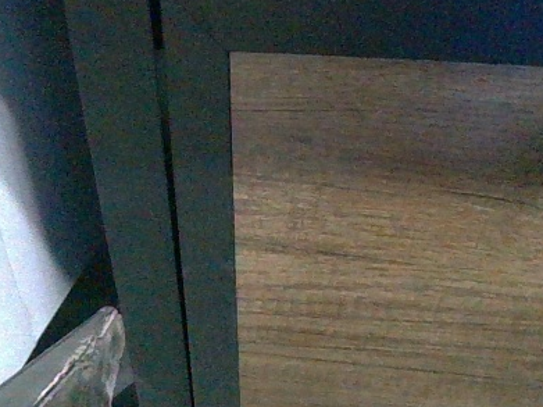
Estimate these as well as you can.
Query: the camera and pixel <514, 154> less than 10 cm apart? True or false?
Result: false
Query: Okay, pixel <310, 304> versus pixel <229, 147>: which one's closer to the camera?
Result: pixel <229, 147>
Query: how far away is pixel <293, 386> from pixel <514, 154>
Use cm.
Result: ~17.7 cm
